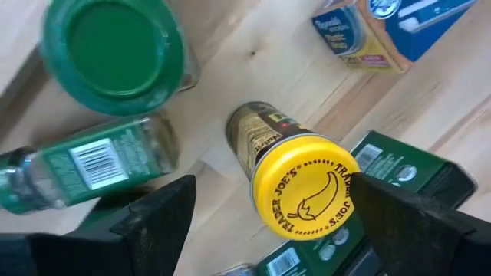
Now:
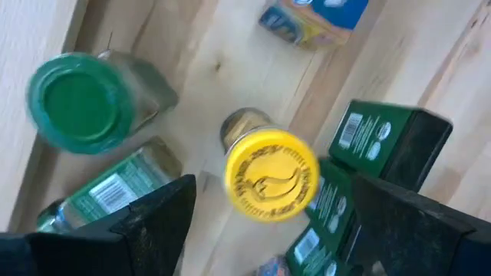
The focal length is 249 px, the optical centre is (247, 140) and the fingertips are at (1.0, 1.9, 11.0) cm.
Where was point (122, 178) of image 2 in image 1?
[114, 145]
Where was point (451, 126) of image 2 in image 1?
[475, 189]
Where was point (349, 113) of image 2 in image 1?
[365, 143]
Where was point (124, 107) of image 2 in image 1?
[171, 69]
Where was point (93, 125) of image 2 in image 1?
[124, 81]
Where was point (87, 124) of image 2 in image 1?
[116, 77]
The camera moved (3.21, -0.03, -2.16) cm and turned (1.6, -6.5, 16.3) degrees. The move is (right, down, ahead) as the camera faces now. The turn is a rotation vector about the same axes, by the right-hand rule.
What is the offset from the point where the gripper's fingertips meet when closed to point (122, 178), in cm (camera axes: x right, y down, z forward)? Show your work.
In image 1: (114, 145)
Lens distortion: small
Corrected for the turn = (114, 145) rotated by (-1.6, 6.5, -16.3) degrees = (155, 183)
Disparity in x = 155 - 122 = 33 px
Pixels from centre = 155 - 247 = -92 px
Depth = (focal length * move right - pixels from centre * move ahead) / disparity = (249 * 3.21 - (-92) * (-2.16)) / 33 = (799.29 - 198.72) / 33 = 600.57 / 33 = 18.2 cm
Right of the camera = (x - centre x) * depth / focal length = (122 - 247) * 18.2 / 249 = -9.1 cm
Down from the camera = (y - centre y) * depth / focal length = (178 - 140) * 18.2 / 249 = 2.8 cm
Offset = (right, down, depth) - fingertips = (-9.1, 2.8, 18.2) - (1.0, 1.9, 11.0) = (-10.1, 0.9, 7.2) cm
Is that point where the fingertips would close? no
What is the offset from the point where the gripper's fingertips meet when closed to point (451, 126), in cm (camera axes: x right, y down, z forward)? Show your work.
In image 1: (475, 189)
Lens distortion: small
Corrected for the turn = (475, 189) rotated by (-1.6, 6.5, -16.3) degrees = (540, 124)
Disparity in x = 540 - 451 = 89 px
Pixels from centre = 540 - 247 = 293 px
Depth = (focal length * move right - pixels from centre * move ahead) / disparity = (249 * 3.21 - 293 * (-2.16)) / 89 = (799.29 - (-632.88)) / 89 = 1432.17 / 89 = 16.1 cm
Right of the camera ≈ 13.4 cm
Down from the camera ≈ -0.9 cm
Offset = (right, down, depth) - fingertips = (13.4, -0.9, 16.1) - (1.0, 1.9, 11.0) = (12.4, -2.8, 5.1) cm
Is that point where the fingertips would close? no
